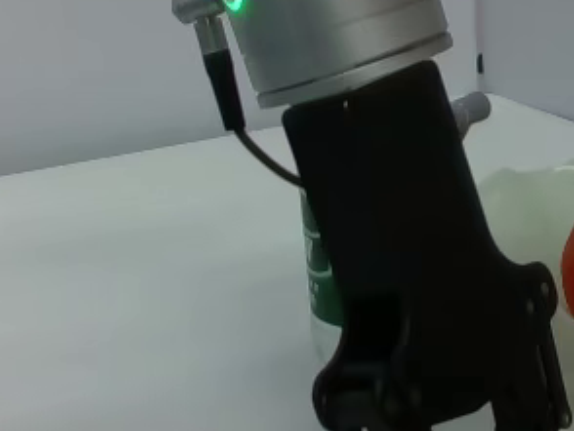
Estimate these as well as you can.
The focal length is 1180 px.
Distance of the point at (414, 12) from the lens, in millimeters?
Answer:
It's 311 millimeters away.
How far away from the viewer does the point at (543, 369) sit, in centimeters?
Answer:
Depth: 34.2 centimeters.
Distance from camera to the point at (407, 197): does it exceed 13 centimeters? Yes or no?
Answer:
Yes
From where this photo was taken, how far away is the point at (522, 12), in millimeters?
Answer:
887 millimeters from the camera.
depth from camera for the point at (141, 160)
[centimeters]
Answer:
The point at (141, 160) sits about 85.5 centimeters away.
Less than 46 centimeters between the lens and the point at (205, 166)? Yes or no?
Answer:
No
